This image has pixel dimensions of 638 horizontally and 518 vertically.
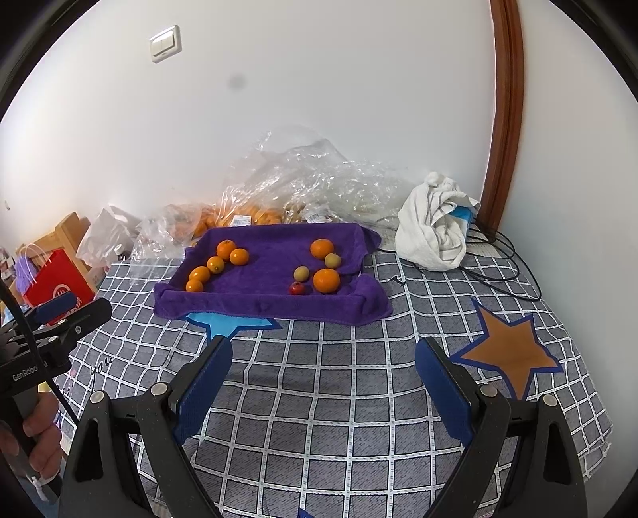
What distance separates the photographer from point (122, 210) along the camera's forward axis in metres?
0.625

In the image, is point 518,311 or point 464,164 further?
point 464,164

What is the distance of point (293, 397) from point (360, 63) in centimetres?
61.9

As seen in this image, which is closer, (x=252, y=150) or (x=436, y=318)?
(x=436, y=318)

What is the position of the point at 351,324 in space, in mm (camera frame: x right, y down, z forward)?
(37, 72, 327)

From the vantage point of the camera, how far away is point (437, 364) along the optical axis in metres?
0.088

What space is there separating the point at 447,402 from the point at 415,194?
43.5 centimetres

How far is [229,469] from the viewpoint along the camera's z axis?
17.9cm

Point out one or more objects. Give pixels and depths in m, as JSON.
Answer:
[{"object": "checked cloth", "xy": [319, 399], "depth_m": 0.251}]

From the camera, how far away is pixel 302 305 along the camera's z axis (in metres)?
0.332

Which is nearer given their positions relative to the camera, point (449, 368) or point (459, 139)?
point (449, 368)

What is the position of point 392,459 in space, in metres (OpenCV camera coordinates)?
(0.068, 0.186, 0.184)

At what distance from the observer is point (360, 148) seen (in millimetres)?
518

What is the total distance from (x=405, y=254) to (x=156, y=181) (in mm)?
693

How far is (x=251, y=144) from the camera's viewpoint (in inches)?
20.25

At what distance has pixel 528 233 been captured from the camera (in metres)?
0.424

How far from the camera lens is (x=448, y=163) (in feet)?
1.702

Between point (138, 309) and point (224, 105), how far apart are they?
485 millimetres
